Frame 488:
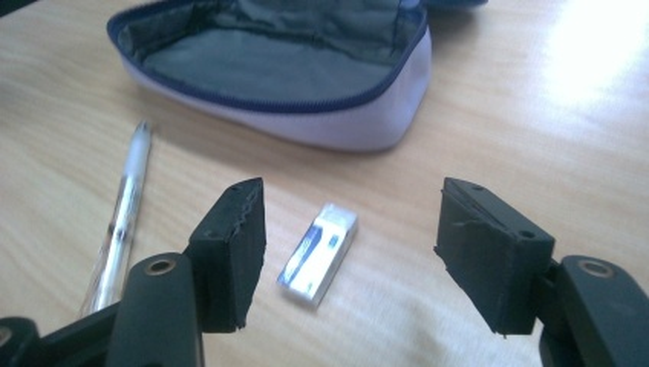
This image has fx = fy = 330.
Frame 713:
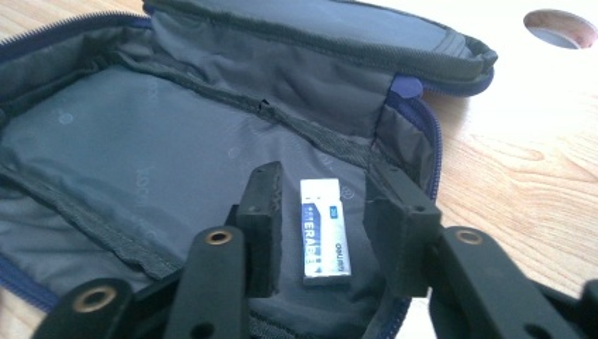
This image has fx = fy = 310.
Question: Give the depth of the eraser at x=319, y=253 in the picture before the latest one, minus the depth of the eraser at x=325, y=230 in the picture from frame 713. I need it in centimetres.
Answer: 2.1 cm

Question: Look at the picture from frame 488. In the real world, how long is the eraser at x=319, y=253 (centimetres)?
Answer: 4.4 cm

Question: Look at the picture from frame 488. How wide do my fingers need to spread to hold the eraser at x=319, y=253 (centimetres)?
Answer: 2.0 cm

